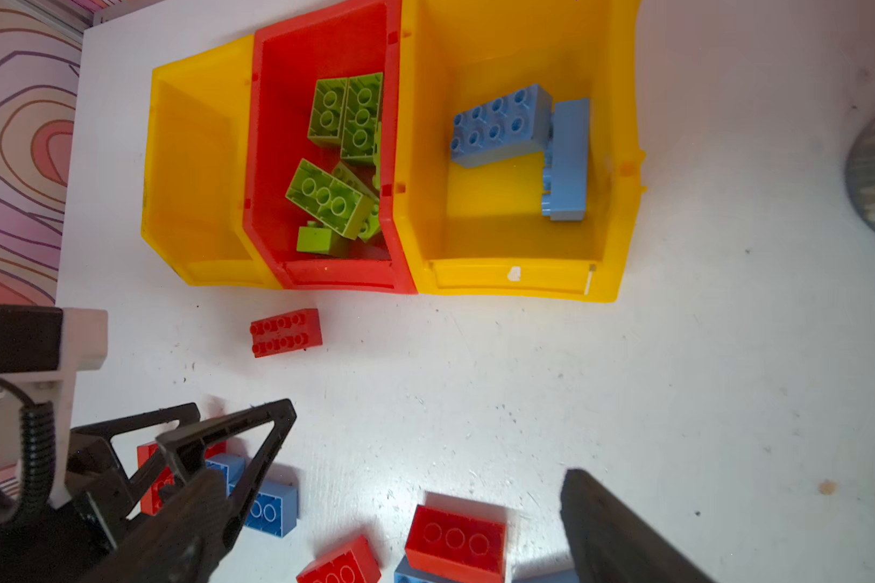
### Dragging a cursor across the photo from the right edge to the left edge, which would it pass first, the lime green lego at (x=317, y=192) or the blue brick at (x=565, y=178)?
The blue brick.

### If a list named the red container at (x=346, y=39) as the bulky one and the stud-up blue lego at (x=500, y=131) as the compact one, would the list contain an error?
No.

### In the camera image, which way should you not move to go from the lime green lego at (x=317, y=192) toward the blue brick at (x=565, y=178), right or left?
Left.

